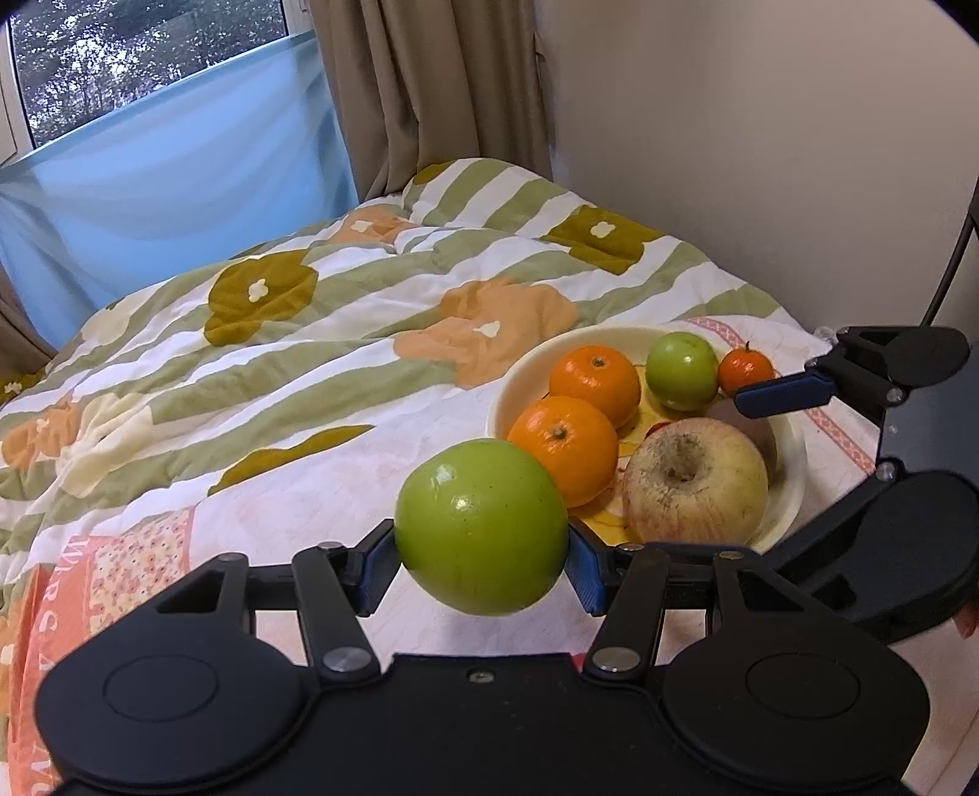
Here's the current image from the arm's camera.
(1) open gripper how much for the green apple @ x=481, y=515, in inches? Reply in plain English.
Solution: To grasp the green apple @ x=481, y=515, the gripper must open about 2 in.
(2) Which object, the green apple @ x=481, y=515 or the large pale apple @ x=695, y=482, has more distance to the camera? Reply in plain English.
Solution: Of the green apple @ x=481, y=515 and the large pale apple @ x=695, y=482, the one sitting further away is the large pale apple.
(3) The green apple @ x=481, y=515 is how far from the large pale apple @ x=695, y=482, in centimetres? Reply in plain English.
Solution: The straight-line distance between the large pale apple @ x=695, y=482 and the green apple @ x=481, y=515 is 11 cm.
